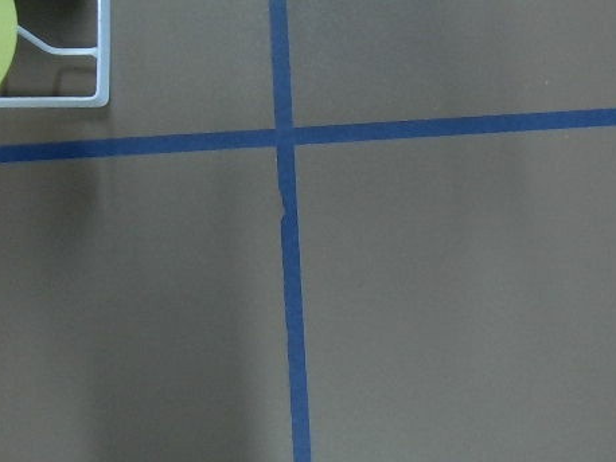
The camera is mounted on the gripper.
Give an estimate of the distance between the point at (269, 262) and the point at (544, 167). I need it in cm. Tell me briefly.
16.2 centimeters
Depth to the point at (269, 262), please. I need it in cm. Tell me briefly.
It's 34.7 centimeters away.
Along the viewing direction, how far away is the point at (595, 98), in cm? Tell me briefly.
34.1 centimeters.
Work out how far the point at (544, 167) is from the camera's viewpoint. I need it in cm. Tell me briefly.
That's 34.0 centimeters.
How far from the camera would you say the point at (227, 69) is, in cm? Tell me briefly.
Around 35.5 centimeters.
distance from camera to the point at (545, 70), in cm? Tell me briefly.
Approximately 34.4 centimeters.
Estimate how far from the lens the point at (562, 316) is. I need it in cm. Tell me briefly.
Roughly 33.5 centimeters from the viewpoint.
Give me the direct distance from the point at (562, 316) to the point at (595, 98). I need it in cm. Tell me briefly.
Just about 12.4 centimeters.
